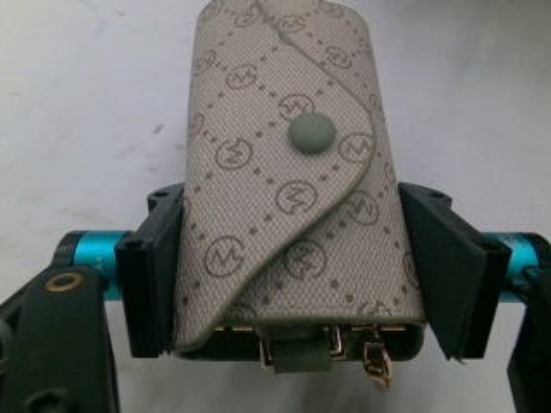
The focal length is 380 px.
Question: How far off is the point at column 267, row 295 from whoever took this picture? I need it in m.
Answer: Approximately 0.073 metres.

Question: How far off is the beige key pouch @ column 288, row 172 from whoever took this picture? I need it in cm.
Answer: Approximately 7.8 centimetres.

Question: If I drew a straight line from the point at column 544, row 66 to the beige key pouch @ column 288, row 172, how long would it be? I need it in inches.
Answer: Approximately 7.4 inches.

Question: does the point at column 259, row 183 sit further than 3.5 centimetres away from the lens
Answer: Yep.

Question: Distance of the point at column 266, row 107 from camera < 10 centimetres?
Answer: Yep.

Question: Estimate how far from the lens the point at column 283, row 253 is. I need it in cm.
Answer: Approximately 7.5 centimetres.

